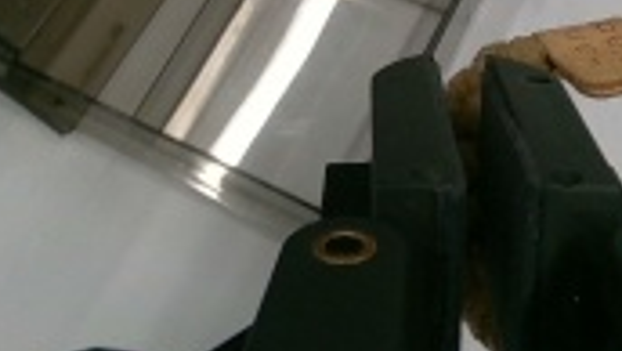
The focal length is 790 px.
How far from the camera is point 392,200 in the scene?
0.08 metres

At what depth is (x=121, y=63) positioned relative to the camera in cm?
24.6

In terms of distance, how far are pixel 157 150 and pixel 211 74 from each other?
28 millimetres

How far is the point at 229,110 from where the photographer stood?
0.774ft

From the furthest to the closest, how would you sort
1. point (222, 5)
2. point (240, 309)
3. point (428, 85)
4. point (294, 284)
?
point (222, 5)
point (240, 309)
point (428, 85)
point (294, 284)

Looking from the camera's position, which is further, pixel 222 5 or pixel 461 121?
pixel 222 5

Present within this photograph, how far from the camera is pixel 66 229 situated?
9.20 inches

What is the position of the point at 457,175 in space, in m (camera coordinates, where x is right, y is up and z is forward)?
(0.015, 0.000, 0.080)

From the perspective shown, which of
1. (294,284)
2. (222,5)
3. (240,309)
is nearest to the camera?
(294,284)

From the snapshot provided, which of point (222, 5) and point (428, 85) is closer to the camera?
point (428, 85)

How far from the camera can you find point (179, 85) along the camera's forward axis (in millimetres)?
241

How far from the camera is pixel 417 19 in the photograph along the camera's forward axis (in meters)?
0.23

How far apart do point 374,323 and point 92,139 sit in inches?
7.48

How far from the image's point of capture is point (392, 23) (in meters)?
0.23

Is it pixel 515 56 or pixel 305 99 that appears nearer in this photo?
pixel 515 56

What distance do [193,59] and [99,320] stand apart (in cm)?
7.9

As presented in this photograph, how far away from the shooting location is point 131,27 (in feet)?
0.79

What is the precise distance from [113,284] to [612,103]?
0.15 meters

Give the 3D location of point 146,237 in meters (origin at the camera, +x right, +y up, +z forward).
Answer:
(-0.045, -0.016, 0.229)

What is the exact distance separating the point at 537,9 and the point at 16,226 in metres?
0.16

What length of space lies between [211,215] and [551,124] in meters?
0.15

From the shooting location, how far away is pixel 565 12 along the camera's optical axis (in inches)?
8.89

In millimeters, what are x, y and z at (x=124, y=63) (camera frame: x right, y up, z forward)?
(-57, 35, 246)
